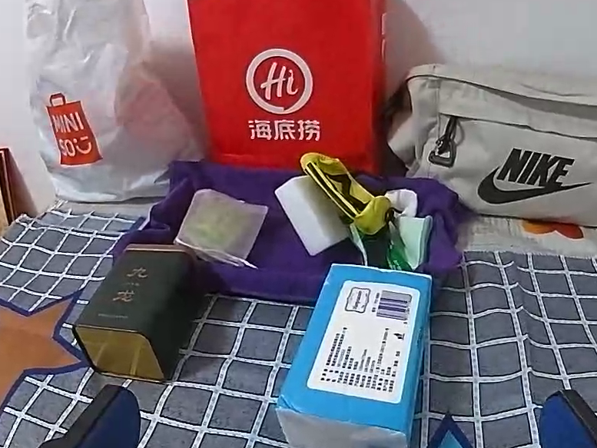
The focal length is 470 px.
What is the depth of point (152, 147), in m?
0.579
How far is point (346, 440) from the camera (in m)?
0.305
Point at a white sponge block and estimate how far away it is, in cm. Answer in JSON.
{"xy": [313, 213], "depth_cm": 48.2}
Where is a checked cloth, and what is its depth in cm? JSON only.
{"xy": [562, 347], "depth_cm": 39.4}
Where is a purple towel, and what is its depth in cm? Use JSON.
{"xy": [270, 255], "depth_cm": 51.6}
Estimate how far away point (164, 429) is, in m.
0.342
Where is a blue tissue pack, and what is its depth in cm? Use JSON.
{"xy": [359, 359], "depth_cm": 32.8}
